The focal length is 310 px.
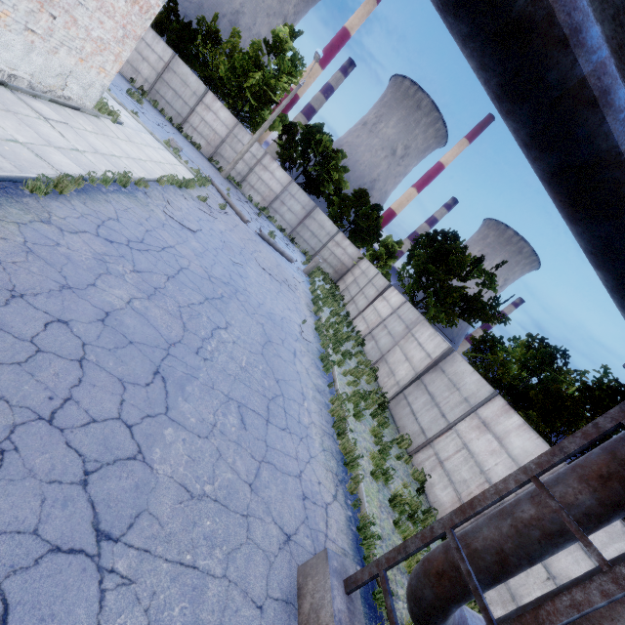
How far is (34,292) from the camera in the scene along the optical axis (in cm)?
432

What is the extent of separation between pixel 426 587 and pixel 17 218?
7.95 meters

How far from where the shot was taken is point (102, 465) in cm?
343

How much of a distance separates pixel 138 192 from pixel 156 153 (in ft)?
20.7

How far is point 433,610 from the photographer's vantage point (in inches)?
148

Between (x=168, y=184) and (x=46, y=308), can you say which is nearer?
(x=46, y=308)

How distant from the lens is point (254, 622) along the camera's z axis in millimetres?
3469

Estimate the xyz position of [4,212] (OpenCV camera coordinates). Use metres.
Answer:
(-4.86, -1.58, 4.93)

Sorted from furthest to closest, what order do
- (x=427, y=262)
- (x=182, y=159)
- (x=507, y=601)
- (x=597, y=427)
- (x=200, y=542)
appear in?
(x=427, y=262) > (x=182, y=159) > (x=507, y=601) > (x=200, y=542) > (x=597, y=427)

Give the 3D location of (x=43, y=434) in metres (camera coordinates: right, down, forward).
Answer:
(-2.77, 1.25, 3.22)

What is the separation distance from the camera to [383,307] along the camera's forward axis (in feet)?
65.1

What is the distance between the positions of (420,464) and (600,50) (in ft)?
37.0

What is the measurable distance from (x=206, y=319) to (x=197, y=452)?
3.44 meters

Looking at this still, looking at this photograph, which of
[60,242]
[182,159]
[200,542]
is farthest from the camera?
[182,159]

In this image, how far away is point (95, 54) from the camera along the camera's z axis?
9672 millimetres

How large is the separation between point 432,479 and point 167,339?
909 centimetres

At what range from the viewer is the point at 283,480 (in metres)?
5.42

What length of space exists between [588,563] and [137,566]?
27.7ft

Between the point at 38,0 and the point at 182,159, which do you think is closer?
the point at 38,0

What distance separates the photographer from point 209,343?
669 centimetres

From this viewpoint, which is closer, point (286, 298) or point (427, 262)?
point (286, 298)

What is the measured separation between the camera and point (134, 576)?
9.71 ft

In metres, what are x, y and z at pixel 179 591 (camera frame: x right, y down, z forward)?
(-1.34, 2.81, 3.15)
